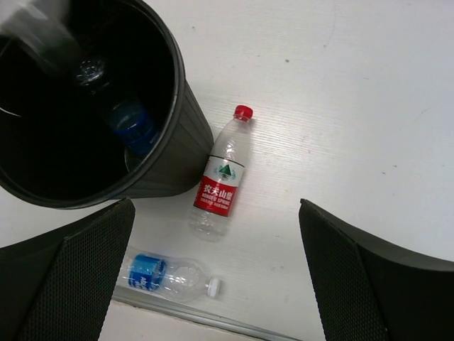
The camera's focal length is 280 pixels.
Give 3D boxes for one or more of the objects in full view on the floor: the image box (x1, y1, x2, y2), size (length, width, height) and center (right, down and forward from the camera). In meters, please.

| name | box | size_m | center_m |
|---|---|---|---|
| plastic bottle with red cap | [189, 105, 253, 242] | [0.240, 0.060, 0.062] | [-0.001, 0.007, 0.482] |

